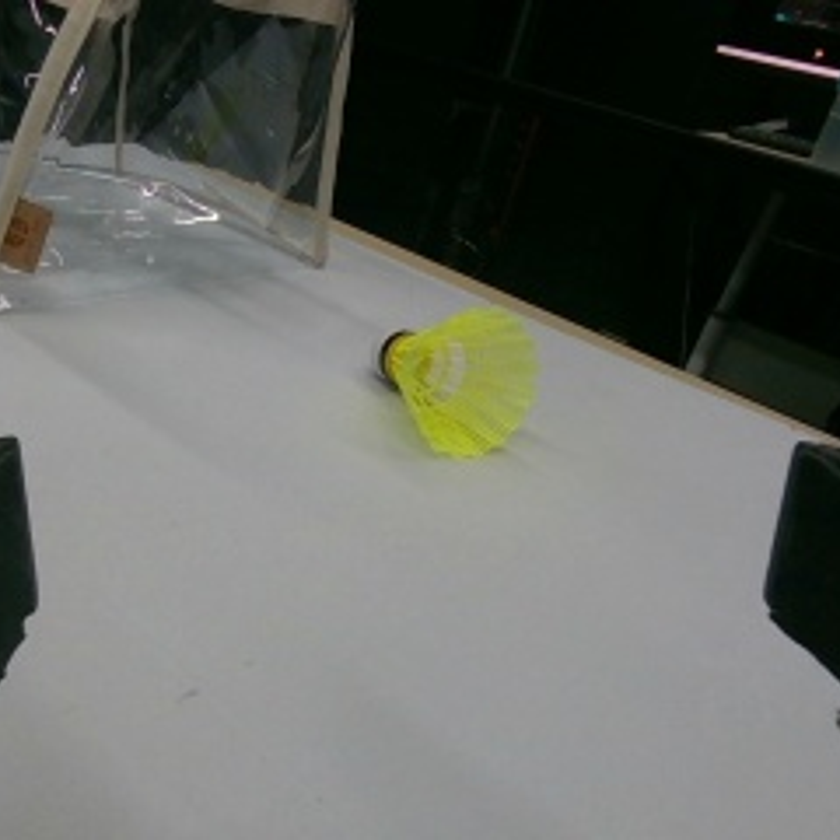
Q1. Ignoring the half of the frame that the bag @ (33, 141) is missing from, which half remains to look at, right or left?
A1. left

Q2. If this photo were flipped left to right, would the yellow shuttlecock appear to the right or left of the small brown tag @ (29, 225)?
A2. left

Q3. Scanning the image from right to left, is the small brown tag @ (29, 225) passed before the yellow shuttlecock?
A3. no

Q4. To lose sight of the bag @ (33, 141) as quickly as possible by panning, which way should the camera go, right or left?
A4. right

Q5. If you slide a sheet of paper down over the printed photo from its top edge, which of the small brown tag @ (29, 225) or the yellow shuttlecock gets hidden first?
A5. the small brown tag

